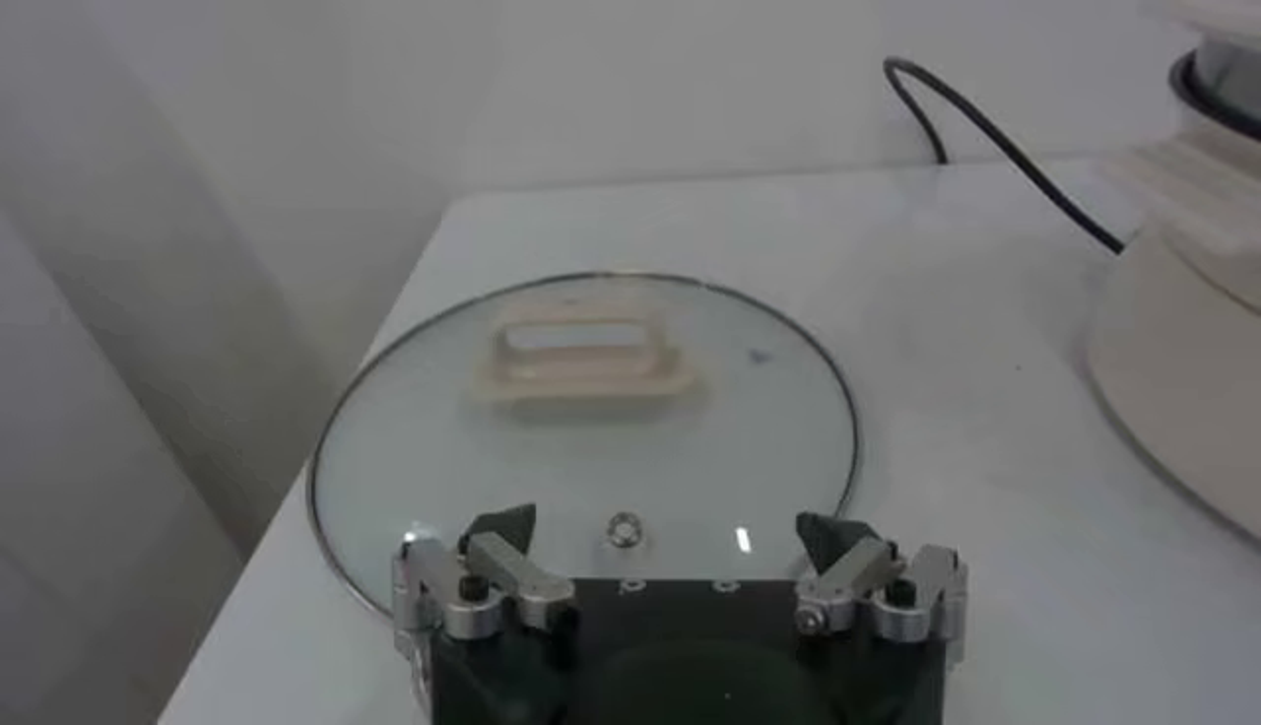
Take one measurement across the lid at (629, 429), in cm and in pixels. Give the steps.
Real span ~ 27.8 cm
Endpoints: (313, 457), (851, 411)
Span in the image = sqrt((851 - 313)**2 + (457 - 411)**2) = 540 px
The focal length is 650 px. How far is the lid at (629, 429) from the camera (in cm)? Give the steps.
Distance from the camera = focal length * real span / span in the image = 650 * 27.8 / 540 = 33.5 cm
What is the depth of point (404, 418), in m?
0.353
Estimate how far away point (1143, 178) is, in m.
0.239
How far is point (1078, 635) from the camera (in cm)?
23.4
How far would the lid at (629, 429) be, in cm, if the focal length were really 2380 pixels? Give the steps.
Distance from the camera = focal length * real span / span in the image = 2380 * 27.8 / 540 = 122.5 cm
